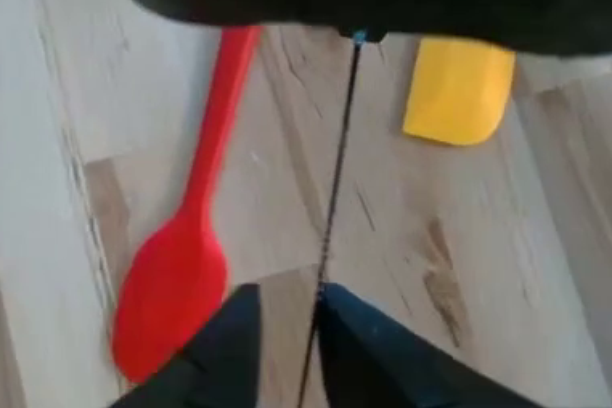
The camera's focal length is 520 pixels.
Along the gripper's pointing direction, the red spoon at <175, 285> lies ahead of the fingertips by 7.9 cm.
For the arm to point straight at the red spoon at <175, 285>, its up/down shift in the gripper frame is 3.9 cm down.
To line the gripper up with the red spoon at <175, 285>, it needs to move 3.7 cm to the left.
